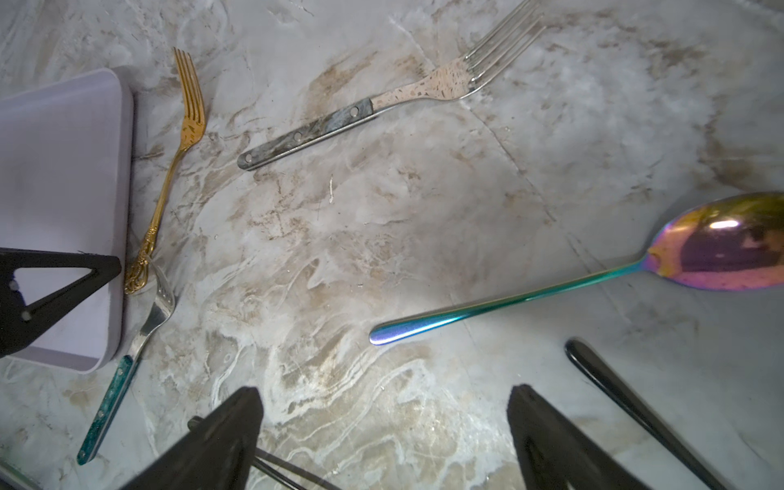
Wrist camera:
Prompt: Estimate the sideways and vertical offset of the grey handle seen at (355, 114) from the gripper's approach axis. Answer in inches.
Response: left by 0.9 in / up by 3.0 in

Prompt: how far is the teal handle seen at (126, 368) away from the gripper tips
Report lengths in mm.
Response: 274 mm

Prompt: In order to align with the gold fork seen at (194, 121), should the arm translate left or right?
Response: left

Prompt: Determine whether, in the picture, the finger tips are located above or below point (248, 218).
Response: below

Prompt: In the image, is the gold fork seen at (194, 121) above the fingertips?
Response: yes

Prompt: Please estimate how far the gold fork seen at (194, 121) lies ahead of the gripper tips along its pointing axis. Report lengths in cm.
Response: 19.0 cm

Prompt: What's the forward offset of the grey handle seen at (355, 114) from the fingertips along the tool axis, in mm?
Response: 139 mm

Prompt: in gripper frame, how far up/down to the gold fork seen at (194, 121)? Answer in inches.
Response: up by 2.8 in

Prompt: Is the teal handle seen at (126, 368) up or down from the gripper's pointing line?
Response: down

